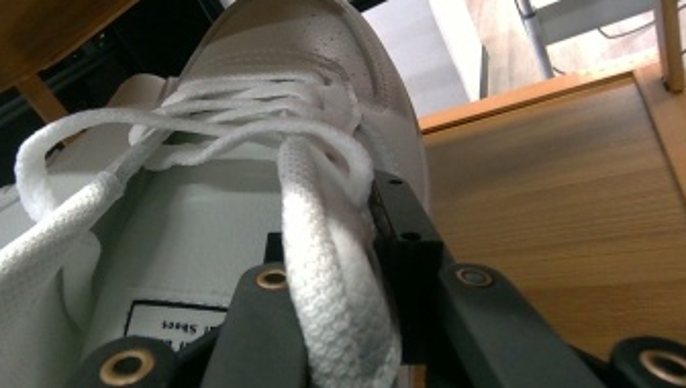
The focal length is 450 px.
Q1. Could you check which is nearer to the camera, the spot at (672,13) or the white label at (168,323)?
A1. white label at (168,323)

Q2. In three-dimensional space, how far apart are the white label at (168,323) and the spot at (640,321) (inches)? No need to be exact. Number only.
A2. 6

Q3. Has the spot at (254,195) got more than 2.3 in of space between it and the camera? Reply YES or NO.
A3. YES.

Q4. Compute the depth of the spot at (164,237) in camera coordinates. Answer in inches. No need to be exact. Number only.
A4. 5

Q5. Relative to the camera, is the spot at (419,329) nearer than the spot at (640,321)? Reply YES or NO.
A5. YES.

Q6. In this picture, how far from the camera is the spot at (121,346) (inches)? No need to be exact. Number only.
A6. 2

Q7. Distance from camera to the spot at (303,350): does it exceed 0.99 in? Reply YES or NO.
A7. YES.

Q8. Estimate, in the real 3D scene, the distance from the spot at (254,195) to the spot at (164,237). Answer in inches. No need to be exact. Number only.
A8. 1

